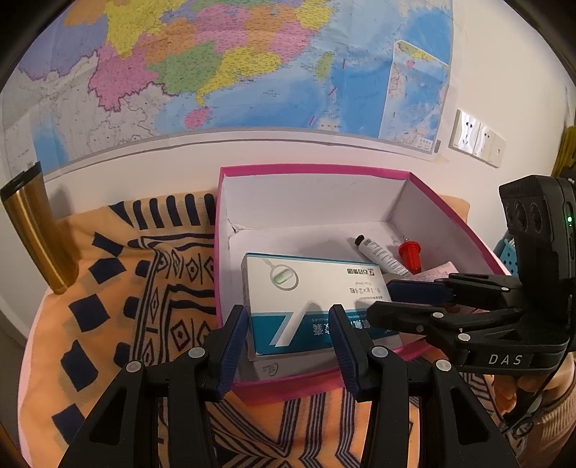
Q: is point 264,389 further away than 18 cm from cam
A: No
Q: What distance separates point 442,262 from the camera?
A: Depth: 26.5 cm.
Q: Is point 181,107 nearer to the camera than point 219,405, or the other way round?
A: Point 219,405 is closer to the camera.
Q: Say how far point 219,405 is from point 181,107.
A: The distance is about 34.9 cm.
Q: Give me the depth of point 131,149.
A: Depth: 24.3 cm.
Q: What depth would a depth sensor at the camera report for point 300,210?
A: The depth is 32.0 cm.
